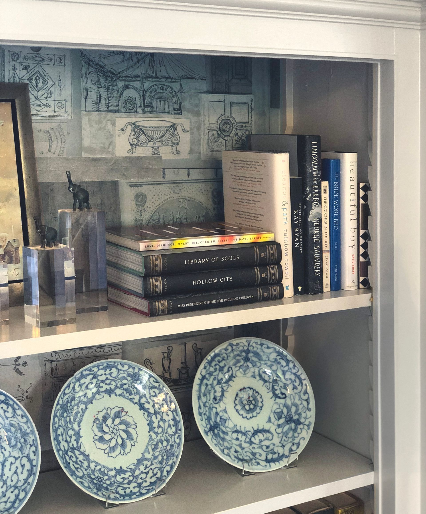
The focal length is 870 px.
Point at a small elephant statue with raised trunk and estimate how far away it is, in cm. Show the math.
Location: (78, 194)
Edge pixels: (66, 171), (87, 208)
Span in the image = √((87 − 66)² + (208 − 171)²) = 43 px
Actual span ≈ 6.2 cm
Distance = focal length × actual span ÷ span in the image = 870 × 6.2 ÷ 43 = 125.4 cm
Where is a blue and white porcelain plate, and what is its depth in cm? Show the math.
Location: (117, 431)
Edge pixels: (94, 362), (141, 499)
Span in the image = √((141 − 94)² + (499 − 362)²) = 145 px
Actual span ≈ 21.9 cm
Distance = focal length × actual span ÷ span in the image = 870 × 21.9 ÷ 145 = 131.4 cm
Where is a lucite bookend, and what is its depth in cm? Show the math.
Location: (87, 256)
Edge pixels: (79, 210), (95, 311)
Span in the image = √((95 − 79)² + (311 − 210)²) = 102 px
Actual span ≈ 14.6 cm
Distance = focal length × actual span ÷ span in the image = 870 × 14.6 ÷ 102 = 124.5 cm
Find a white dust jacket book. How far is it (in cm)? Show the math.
Location: (261, 198)
Edge pixels: (241, 151), (292, 295)
Span in the image = √((292 − 241)² + (295 − 151)²) = 153 px
Actual span ≈ 23.4 cm
Distance = focal length × actual span ÷ span in the image = 870 × 23.4 ÷ 153 = 133.1 cm
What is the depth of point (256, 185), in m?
1.34
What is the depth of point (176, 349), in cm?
148.0
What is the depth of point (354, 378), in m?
1.42
